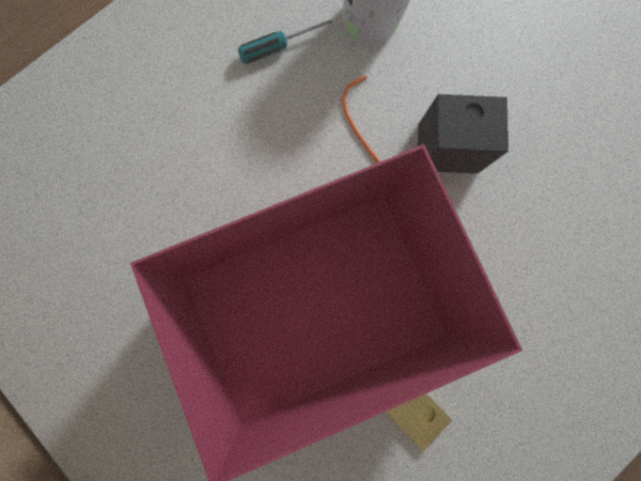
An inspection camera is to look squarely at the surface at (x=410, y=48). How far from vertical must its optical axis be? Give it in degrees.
~0 deg.

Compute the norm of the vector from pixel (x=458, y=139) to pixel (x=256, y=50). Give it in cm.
~25.5 cm.

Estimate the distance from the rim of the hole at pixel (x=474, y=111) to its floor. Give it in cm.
~0.3 cm.

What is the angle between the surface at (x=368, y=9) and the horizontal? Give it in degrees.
~87 deg.

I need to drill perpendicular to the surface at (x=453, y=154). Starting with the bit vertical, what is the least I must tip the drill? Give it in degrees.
~90 deg.

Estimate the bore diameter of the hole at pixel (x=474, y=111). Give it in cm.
~2.0 cm.

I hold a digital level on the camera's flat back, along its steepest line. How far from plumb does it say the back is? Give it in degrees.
~80 deg.

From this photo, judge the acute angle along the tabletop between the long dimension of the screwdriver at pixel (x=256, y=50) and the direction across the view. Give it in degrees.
~24 deg.

